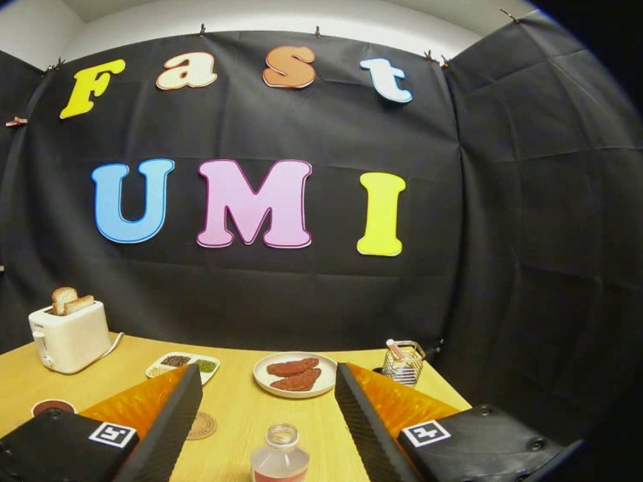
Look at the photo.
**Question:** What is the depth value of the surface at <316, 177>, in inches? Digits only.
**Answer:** 32.2

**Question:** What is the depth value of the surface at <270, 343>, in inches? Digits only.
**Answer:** 31.3

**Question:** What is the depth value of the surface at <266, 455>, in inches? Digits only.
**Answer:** 7.5

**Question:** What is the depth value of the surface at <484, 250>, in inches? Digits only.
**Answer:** 33.1

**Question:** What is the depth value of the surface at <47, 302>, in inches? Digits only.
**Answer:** 25.7

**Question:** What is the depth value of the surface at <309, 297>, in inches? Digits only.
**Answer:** 31.9

